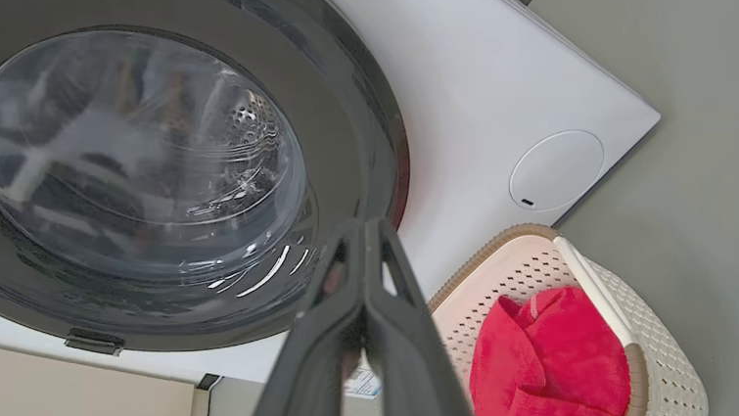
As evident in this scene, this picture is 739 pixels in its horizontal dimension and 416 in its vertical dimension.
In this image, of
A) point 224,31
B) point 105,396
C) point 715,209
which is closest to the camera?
point 224,31

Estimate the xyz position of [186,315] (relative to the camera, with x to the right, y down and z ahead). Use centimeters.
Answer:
(-21.1, 12.4, 55.9)

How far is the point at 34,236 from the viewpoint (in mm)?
474

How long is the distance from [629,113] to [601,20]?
22.1cm

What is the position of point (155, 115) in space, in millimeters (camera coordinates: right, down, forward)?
(-199, -85, 429)

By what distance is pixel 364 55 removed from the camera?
0.353 meters

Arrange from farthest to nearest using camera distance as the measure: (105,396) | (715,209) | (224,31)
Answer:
(105,396) → (715,209) → (224,31)

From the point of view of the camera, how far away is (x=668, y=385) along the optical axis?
37.7 centimetres

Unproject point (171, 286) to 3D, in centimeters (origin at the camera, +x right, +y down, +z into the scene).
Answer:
(-22.6, 9.0, 55.1)

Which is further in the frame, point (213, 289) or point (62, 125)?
point (213, 289)

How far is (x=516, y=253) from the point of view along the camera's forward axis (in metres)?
0.496

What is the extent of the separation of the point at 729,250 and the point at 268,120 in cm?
44.4

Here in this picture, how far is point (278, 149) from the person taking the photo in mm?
466

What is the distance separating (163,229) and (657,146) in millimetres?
556

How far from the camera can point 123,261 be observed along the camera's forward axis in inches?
20.91

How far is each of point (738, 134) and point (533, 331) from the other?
0.923ft

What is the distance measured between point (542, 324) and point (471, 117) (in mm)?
221

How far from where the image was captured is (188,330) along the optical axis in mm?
567

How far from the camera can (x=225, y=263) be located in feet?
1.796

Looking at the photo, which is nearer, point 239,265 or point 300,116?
point 300,116

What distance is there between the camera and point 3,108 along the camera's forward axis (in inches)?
14.75

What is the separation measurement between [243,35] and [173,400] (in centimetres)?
123.8
